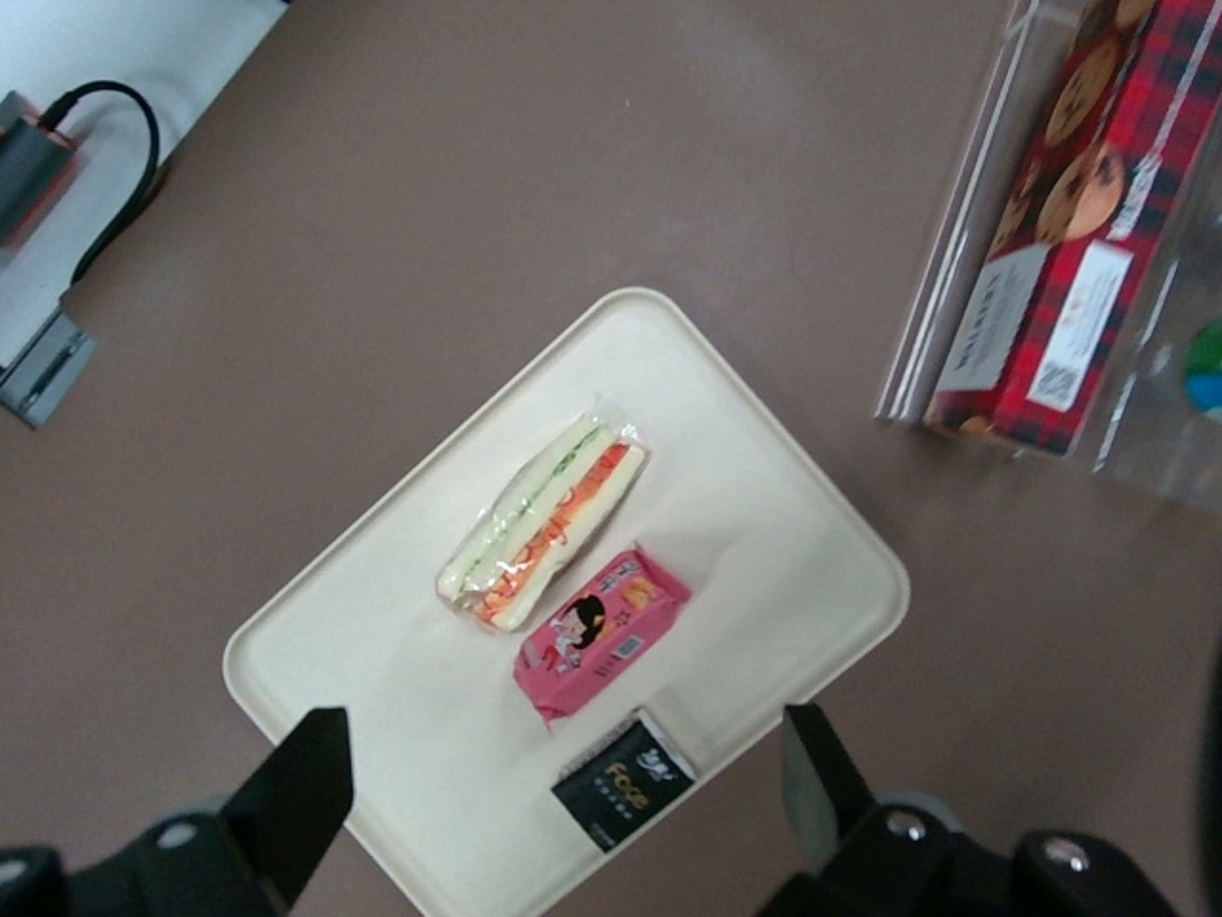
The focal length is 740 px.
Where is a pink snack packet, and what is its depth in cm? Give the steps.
Position in the image: (621, 612)
Opposite edges: (528, 696), (665, 572)
Apparent size = √((665 − 528)² + (696 − 572)²) = 185 px
Real size ≈ 10.7 cm
Depth = focal length × real size / apparent size = 740 × 10.7 / 185 = 42.8 cm
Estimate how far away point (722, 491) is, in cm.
45.2
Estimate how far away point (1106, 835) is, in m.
0.448
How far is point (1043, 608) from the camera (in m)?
0.443
